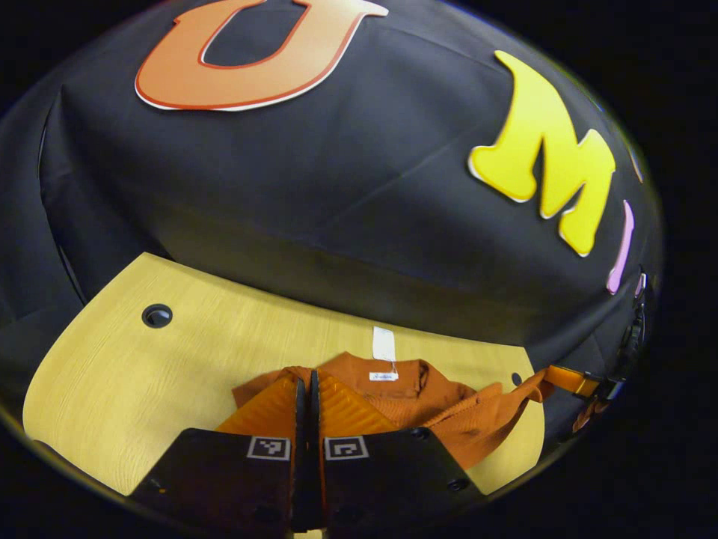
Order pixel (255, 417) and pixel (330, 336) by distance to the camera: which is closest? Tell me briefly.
Should be pixel (255, 417).
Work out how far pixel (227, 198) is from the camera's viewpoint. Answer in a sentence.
That's 26.5 centimetres.
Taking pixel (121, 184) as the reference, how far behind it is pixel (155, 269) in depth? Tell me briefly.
By about 12.7 centimetres.
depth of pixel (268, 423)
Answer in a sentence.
Pixel (268, 423) sits about 7.6 centimetres away.
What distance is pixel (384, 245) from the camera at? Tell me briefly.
About 32.3 centimetres.
